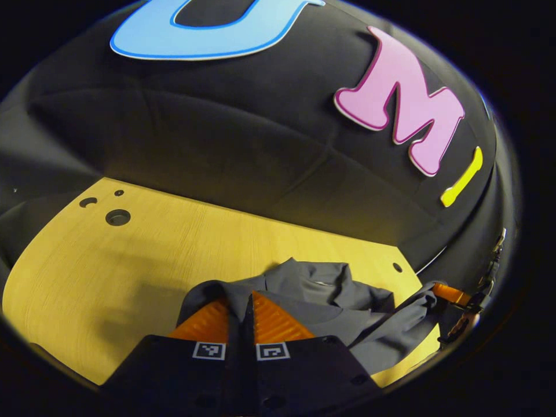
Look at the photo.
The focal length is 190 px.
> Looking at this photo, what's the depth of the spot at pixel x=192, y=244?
0.302 m
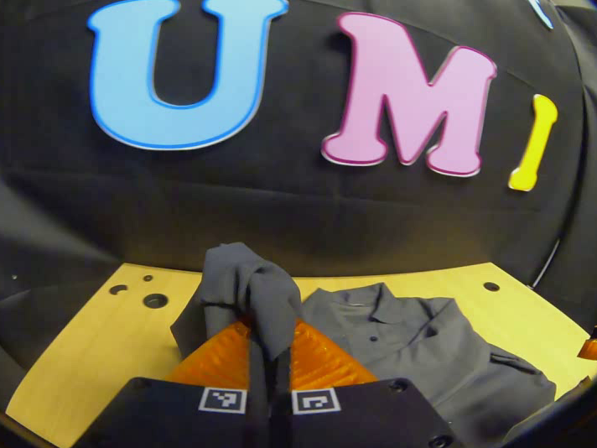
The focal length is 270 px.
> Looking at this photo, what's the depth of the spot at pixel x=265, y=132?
0.402 m
